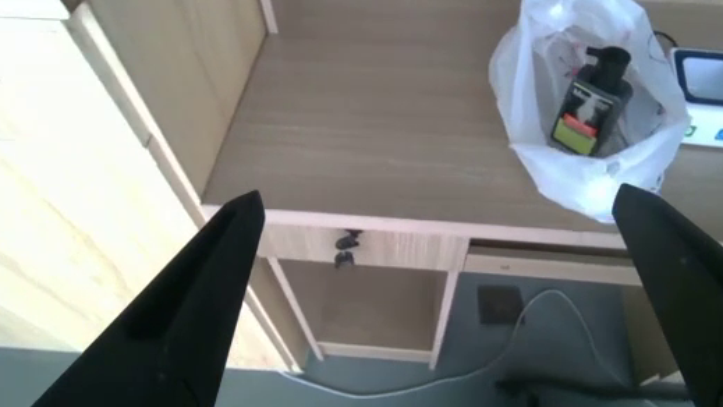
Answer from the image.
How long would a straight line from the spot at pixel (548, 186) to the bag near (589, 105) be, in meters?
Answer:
0.112 m.
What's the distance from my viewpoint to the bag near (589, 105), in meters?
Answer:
0.496 m.
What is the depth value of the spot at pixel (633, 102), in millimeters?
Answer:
555 mm.
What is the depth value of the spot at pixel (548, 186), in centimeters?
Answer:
46.2 cm.
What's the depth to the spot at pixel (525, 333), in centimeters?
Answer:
110.2 cm.
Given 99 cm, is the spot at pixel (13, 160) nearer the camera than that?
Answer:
Yes.
